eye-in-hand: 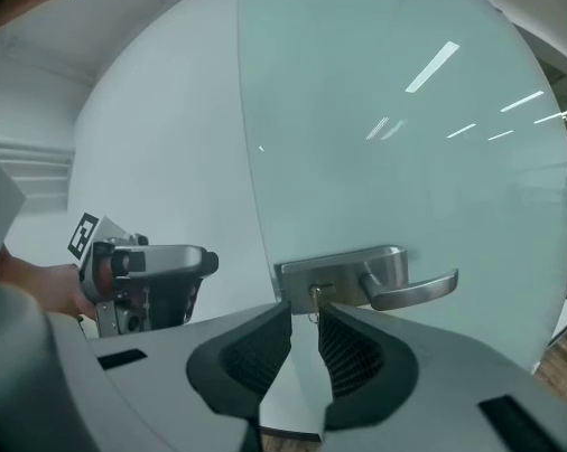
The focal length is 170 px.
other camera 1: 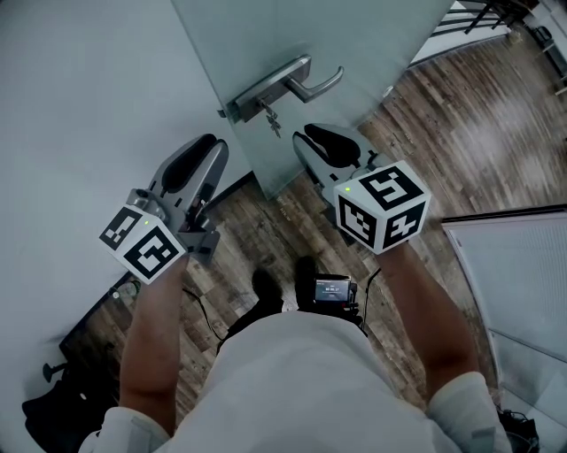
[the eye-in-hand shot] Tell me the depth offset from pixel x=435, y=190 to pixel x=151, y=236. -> Depth difference is 11.1 cm.
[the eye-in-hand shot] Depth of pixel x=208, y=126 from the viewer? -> About 23.3 cm from the camera.
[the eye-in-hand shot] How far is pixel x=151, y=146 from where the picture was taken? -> About 26.6 cm.
